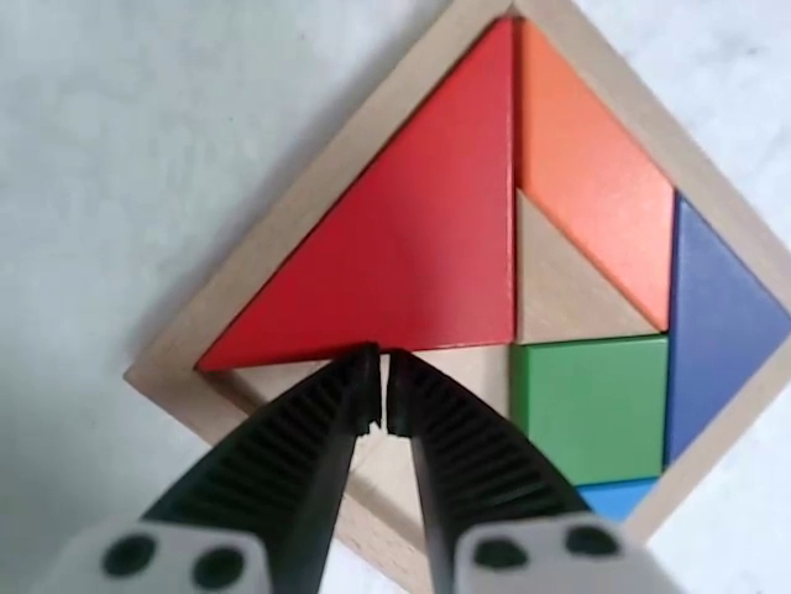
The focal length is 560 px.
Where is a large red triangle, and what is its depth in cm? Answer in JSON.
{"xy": [408, 248], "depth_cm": 12.0}
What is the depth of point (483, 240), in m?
0.122
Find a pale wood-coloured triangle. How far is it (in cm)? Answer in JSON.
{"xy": [556, 291], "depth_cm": 12.5}
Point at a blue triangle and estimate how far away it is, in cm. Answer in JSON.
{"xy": [723, 322], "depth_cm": 13.2}
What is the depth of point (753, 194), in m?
0.137
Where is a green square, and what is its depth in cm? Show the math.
Location: (587, 410)
Edges: (585, 340), (598, 482)
Apparent size = √((598 − 585)² + (482 − 340)²) = 143 px
Physical size ≈ 3.5 cm
Depth = focal length × physical size ÷ apparent size = 560 × 3.5 ÷ 143 = 13.7 cm
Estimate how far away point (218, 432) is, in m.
0.121
